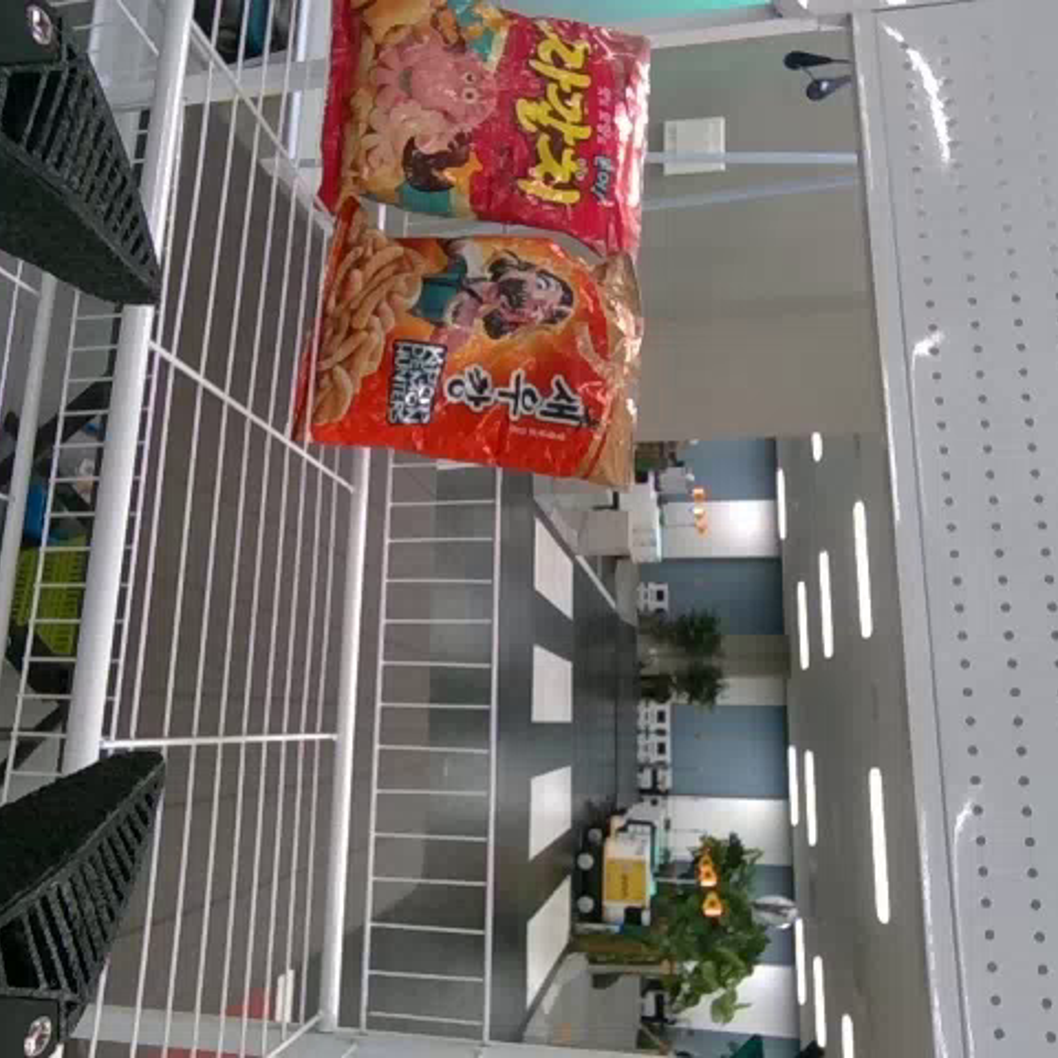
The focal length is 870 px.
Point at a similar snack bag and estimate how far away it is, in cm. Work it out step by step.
Position in the image: (483, 111)
Edge pixels: (328, 92), (644, 144)
Apparent size = √((644 − 328)² + (144 − 92)²) = 320 px
Physical size ≈ 21.4 cm
Distance = focal length × physical size ÷ apparent size = 870 × 21.4 ÷ 320 = 58.2 cm
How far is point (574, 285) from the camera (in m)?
0.545
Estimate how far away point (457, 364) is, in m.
0.531
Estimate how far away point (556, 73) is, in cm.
56.6
